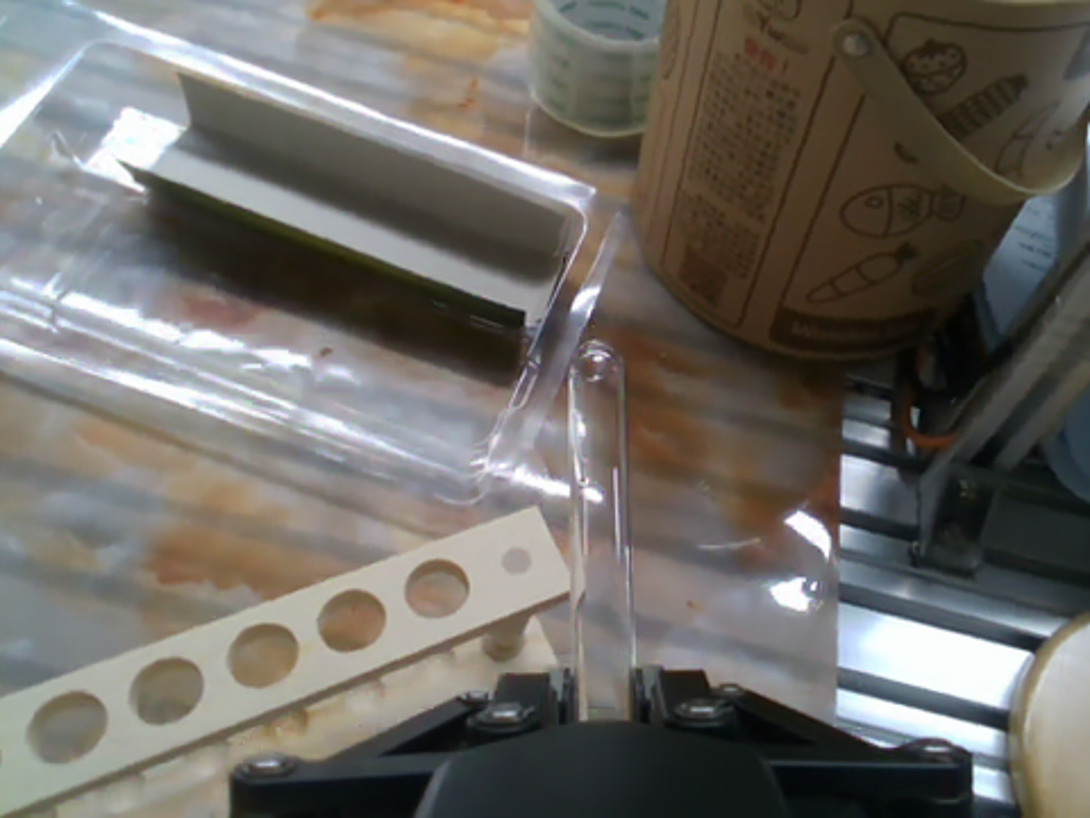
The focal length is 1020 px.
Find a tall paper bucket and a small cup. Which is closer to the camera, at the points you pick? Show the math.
Tall paper bucket: at (866, 157), depth ~ 41.9 cm
Small cup: at (596, 55), depth ~ 56.9 cm
Compare the depths: 41.9 < 56.9
Answer: tall paper bucket
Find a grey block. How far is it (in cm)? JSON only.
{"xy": [355, 203], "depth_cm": 54.0}
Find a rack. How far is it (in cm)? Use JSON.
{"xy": [230, 669], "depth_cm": 32.5}
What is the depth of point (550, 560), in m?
0.360
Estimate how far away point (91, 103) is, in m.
0.559
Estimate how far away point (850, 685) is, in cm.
44.5
